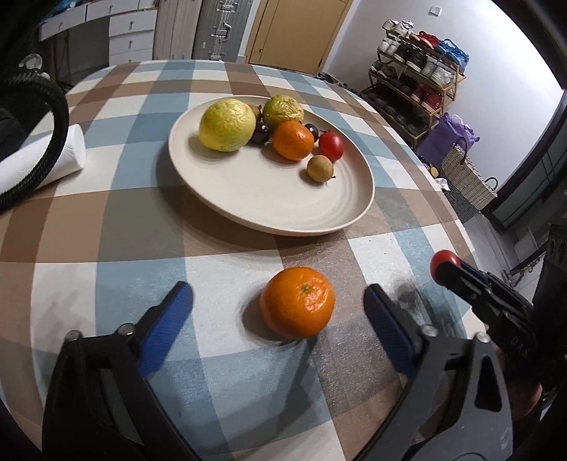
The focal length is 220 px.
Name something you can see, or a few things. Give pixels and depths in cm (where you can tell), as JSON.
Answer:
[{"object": "yellow-green wrinkled fruit", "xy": [283, 110], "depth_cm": 20.7}, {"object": "loose orange", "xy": [297, 301], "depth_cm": 10.3}, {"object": "large yellow fruit", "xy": [226, 125], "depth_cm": 16.4}, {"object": "white paper roll", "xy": [66, 155]}, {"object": "small brown fruit", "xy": [319, 168], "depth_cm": 19.4}, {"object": "small tomato", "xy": [331, 145], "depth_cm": 22.5}]

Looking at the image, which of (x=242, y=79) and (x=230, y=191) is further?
(x=242, y=79)

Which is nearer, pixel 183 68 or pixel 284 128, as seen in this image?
pixel 284 128

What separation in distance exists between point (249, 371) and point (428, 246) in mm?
237

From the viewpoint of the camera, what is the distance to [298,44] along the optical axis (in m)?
1.729

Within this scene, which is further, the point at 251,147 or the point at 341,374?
the point at 251,147

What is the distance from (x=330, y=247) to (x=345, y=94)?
472 millimetres

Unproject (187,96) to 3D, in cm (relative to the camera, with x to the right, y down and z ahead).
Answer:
(-12.8, -17.9, 25.6)

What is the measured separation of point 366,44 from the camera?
1.501 meters

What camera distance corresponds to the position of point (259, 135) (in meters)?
0.203

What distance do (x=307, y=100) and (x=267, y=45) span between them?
2.034 m

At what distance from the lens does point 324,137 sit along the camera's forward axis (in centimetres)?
22.8

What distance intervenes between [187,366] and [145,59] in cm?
178.1

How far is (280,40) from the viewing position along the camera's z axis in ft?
5.398

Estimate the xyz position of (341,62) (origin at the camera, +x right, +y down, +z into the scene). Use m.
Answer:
(0.711, -1.781, 1.877)

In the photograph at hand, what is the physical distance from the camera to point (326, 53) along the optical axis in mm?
1890

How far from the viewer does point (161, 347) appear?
67mm

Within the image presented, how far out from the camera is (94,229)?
119 mm
